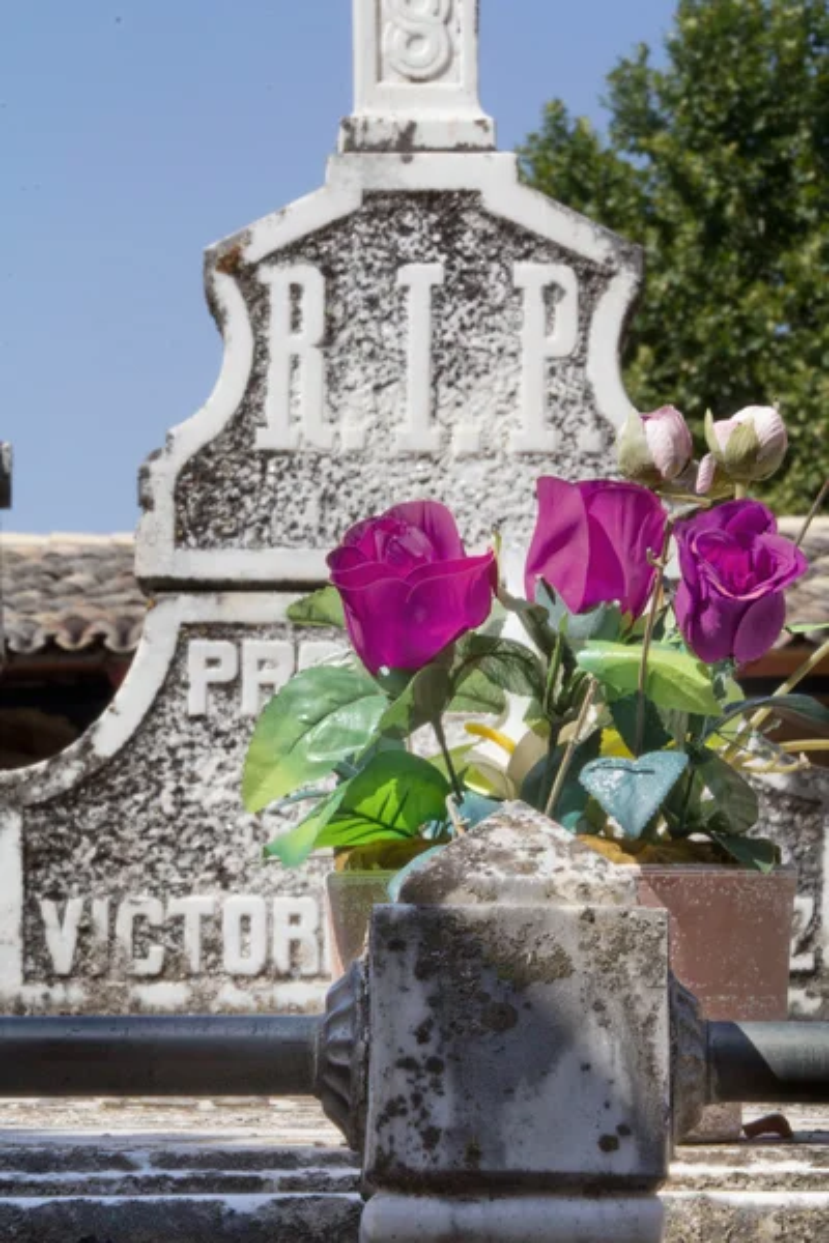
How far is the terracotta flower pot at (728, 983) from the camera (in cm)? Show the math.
Edge pixels: (716, 865), (716, 1141)
True size ≈ 26.7 cm
Apparent size = 1141 − 865 = 276 px
Focal length ≈ 2100 px
Distance from the camera = focal length × true size / apparent size = 2100 × 26.7 / 276 = 203.2 cm
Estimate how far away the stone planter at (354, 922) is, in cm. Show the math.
Edge pixels: (335, 871), (335, 980)
True size ≈ 11.1 cm
Apparent size = 980 − 871 = 109 px
Distance from the camera = focal length × true size / apparent size = 2100 × 11.1 / 109 = 213.9 cm
